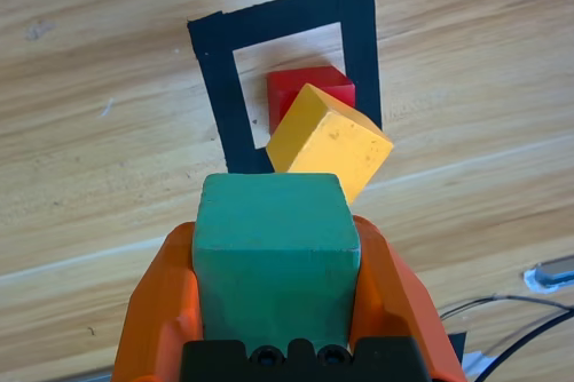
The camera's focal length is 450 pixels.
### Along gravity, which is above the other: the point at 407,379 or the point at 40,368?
The point at 407,379

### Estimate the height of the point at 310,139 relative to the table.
~8.0 cm

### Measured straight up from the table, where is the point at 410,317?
~19.7 cm

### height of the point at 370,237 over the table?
~16.7 cm

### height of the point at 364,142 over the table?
~7.9 cm

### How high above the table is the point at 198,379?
~21.4 cm

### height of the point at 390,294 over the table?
~19.0 cm

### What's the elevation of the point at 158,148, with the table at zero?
~0.0 cm

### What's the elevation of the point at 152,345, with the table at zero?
~19.7 cm

